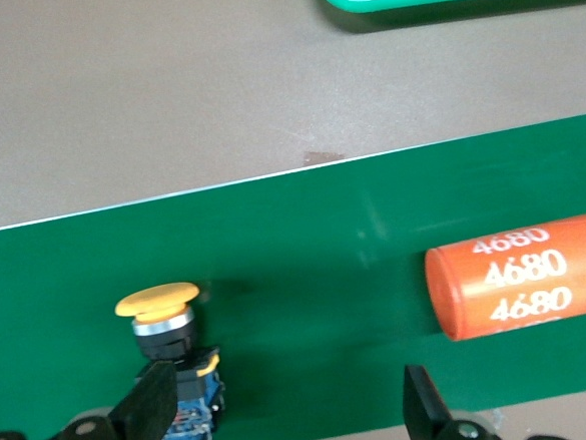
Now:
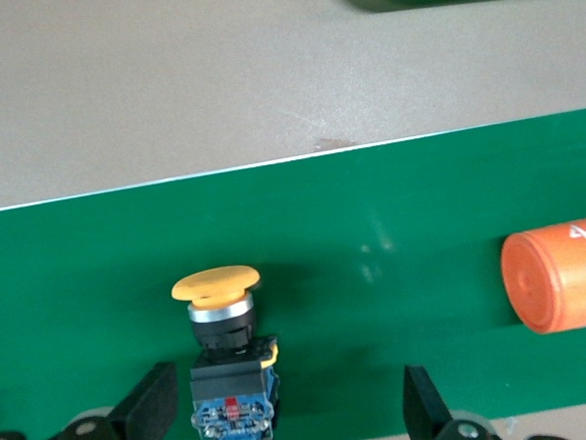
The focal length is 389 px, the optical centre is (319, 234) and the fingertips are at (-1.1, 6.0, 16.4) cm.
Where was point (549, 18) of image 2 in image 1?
[521, 35]
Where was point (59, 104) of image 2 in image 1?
[67, 126]
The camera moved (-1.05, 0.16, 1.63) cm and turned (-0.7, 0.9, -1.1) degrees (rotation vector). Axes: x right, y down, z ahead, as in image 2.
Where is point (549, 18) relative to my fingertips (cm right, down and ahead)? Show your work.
Match in image 1: (521, 35)
Lens distortion: small
Without the rotation = (521, 35) rotated by (0.7, -0.9, 1.1) degrees = (518, 34)
Shift in x = 518 - 549 = -31 px
Pixels from centre = 518 - 319 = 199 px
Depth = (focal length * move right - pixels from centre * move ahead) / shift = (389 * (-1.05) - 199 * 1.63) / (-31) = (-408.45 - 324.37) / (-31) = -732.82 / (-31) = 23.6 cm
Right of the camera: about 14.2 cm
Down from the camera: about -13.3 cm
From the fingertips = (right, down, depth) - fingertips = (14.2, -13.3, 23.6) - (-1.1, 6.0, 16.4) = (15.3, -19.3, 7.2) cm
Is that point where the fingertips would close? no
